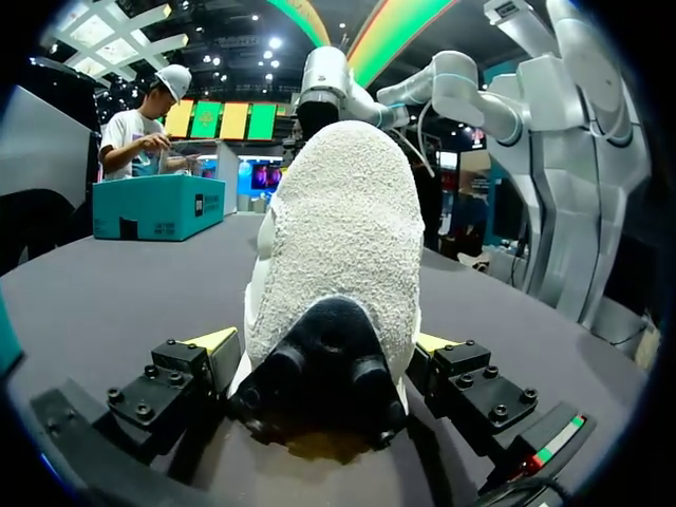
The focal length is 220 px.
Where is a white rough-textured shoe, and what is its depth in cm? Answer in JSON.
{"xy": [334, 287], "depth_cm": 6.3}
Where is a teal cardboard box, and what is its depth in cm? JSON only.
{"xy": [165, 206], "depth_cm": 36.1}
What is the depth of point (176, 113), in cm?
392.9
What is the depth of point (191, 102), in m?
4.029
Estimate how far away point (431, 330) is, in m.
0.180
